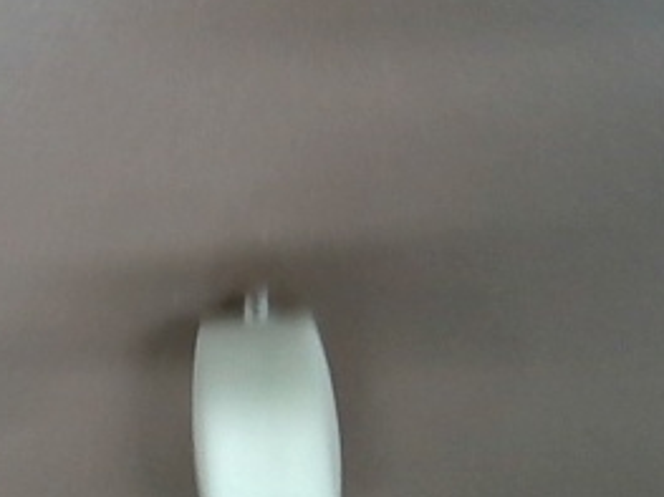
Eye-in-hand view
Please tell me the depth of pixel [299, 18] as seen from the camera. 256 millimeters.
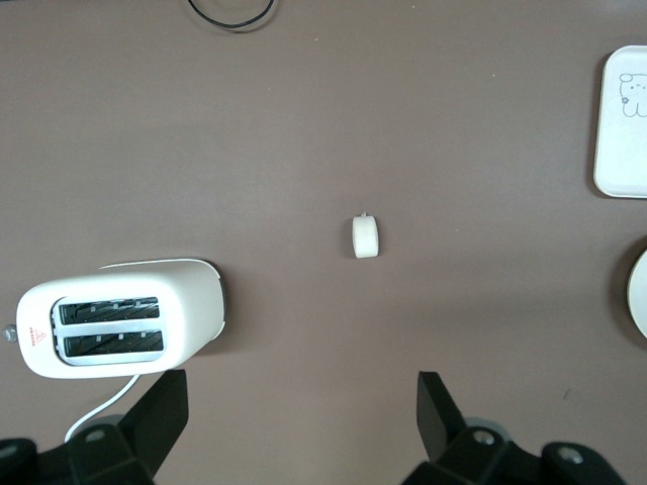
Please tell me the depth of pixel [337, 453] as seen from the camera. 639 millimeters.
